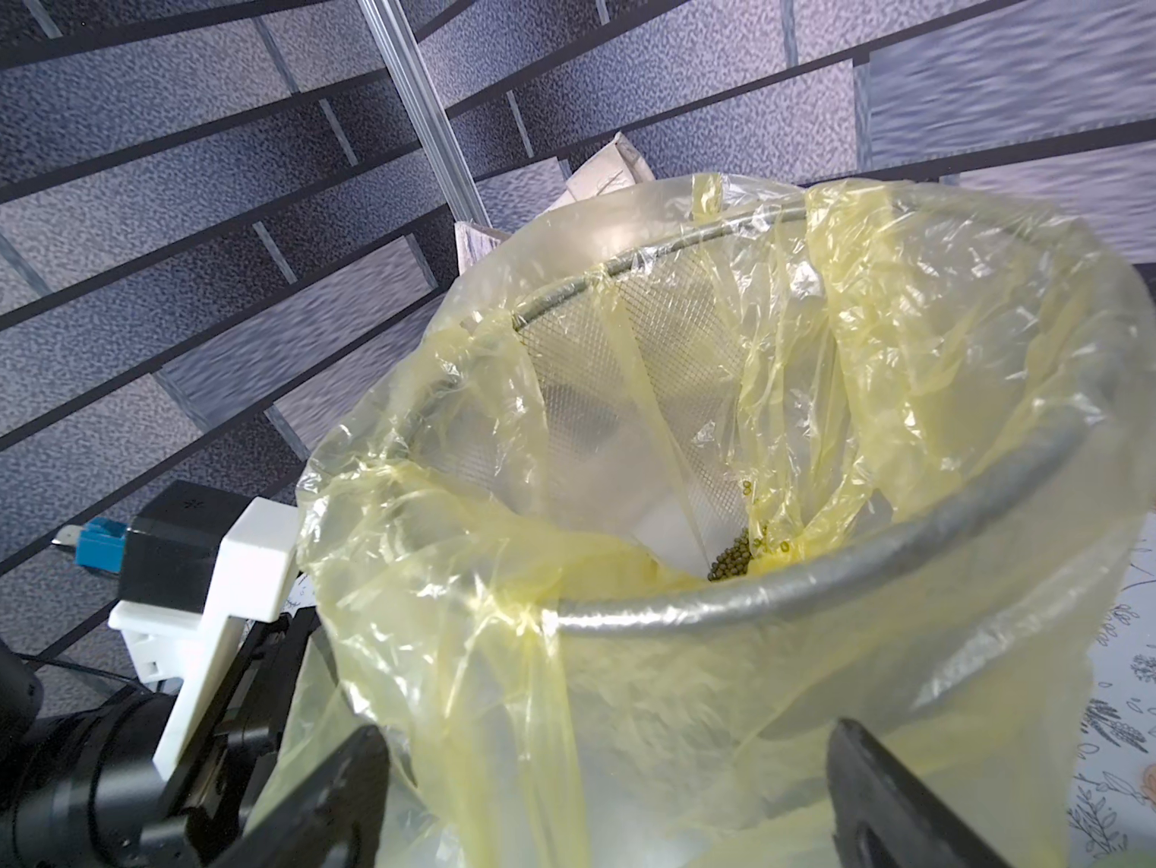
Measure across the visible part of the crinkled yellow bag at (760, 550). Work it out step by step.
Real span ≈ 20.2 cm
Edges: (302, 534), (1126, 563)
Span in the image = √((1126 − 302)² + (563 − 534)²) = 825 px
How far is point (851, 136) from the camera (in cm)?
46.0
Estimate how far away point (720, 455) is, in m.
0.335
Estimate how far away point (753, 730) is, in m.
0.115
